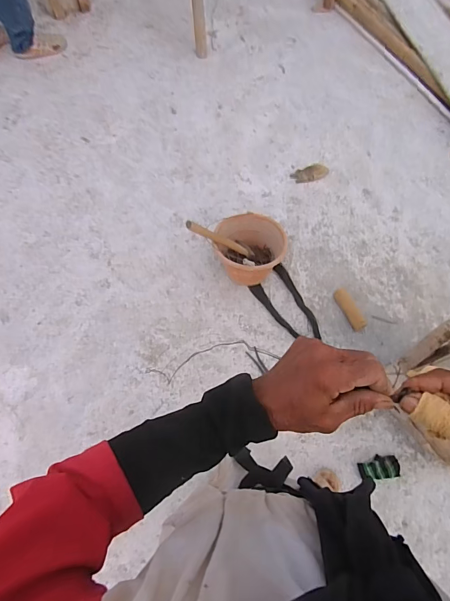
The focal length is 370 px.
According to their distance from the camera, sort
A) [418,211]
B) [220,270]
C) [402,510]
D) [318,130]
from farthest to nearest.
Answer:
1. [318,130]
2. [418,211]
3. [220,270]
4. [402,510]

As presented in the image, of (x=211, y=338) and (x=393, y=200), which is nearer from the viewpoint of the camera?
(x=211, y=338)

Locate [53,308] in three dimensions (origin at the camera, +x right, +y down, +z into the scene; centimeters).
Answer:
(-76.5, 4.2, 172.5)

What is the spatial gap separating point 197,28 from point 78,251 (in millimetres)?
1659

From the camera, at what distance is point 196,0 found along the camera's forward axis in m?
2.324

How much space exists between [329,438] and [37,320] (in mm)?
1363

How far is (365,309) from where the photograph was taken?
1684 mm

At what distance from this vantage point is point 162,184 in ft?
6.668

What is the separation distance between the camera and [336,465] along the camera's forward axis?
1.389m

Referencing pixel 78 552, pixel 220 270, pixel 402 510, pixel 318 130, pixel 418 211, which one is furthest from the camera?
pixel 318 130

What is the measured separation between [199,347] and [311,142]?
1.383m

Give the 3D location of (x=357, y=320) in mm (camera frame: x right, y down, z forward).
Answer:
(609, 94, 1658)

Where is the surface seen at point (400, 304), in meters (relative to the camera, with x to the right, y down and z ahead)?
(0.828, 0.022, 1.692)

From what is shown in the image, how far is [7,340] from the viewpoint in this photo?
1679 mm

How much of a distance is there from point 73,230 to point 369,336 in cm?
150.7

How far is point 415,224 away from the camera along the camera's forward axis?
1.930m

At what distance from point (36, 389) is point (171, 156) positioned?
1.373 metres

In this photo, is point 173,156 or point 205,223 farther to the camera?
point 173,156

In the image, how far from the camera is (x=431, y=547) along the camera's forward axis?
1253 mm

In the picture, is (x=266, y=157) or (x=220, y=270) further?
(x=266, y=157)

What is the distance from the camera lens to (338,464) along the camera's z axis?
4.567 ft

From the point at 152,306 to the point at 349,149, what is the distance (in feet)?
4.728

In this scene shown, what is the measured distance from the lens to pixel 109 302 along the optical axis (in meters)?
1.719
